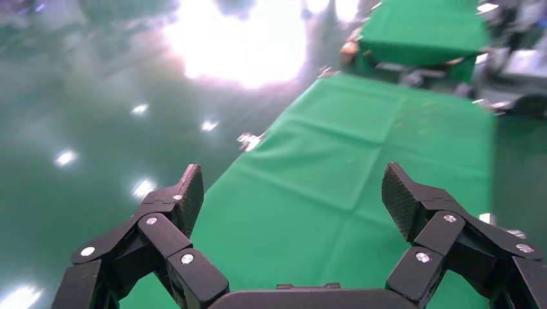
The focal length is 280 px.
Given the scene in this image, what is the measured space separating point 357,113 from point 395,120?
0.121 m

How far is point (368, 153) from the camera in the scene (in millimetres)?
774

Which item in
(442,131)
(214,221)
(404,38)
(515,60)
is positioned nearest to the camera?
(214,221)

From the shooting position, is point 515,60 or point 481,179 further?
point 515,60

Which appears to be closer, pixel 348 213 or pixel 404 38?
pixel 348 213

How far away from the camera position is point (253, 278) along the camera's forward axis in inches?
20.75

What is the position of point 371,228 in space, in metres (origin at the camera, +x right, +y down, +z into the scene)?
(0.210, 0.152, 0.603)

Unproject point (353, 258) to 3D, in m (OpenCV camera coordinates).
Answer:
(0.157, 0.199, 0.553)

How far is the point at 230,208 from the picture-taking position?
2.105ft

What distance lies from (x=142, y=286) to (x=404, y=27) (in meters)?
1.744

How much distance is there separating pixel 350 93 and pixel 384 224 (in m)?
0.549

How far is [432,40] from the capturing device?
4.774ft

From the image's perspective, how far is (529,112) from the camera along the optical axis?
6.744 feet

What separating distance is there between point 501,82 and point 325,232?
232.5 centimetres

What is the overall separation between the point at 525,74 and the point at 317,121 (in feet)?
6.718

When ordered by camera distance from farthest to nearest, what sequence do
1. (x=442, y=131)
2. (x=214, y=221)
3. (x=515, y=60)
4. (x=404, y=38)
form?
(x=515, y=60) > (x=404, y=38) > (x=442, y=131) > (x=214, y=221)

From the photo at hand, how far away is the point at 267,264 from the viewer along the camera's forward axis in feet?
1.787

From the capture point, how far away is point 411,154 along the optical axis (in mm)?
771

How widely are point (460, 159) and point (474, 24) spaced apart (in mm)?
1307

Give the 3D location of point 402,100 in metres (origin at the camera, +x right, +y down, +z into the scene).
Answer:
(0.446, -0.202, 0.974)

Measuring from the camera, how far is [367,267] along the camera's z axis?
1.773 ft

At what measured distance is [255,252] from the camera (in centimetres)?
56.5

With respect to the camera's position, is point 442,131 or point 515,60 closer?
point 442,131
